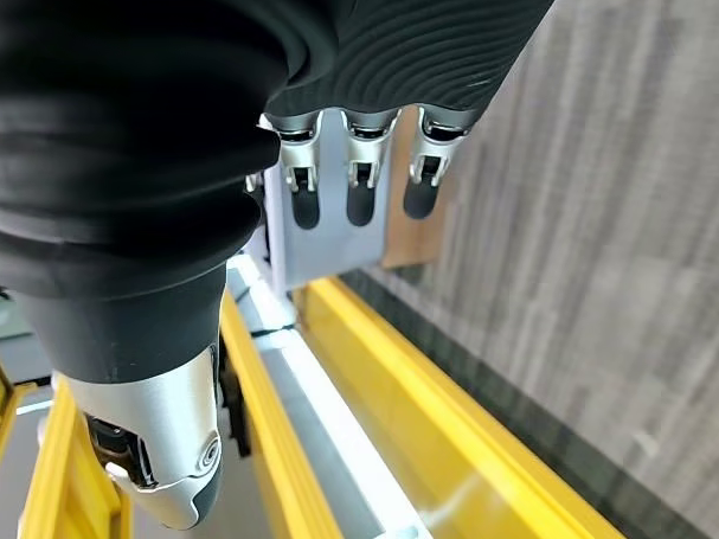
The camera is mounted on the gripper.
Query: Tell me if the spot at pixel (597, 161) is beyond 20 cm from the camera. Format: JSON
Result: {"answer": true}
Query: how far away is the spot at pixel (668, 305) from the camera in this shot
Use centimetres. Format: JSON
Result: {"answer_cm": 48.2}
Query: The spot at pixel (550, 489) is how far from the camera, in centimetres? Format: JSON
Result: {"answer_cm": 51.9}
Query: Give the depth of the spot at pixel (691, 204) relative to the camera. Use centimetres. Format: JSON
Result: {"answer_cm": 44.4}
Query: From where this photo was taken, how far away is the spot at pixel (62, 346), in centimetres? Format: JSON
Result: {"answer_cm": 5.8}
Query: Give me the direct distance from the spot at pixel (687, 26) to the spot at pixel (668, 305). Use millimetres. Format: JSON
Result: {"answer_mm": 310}
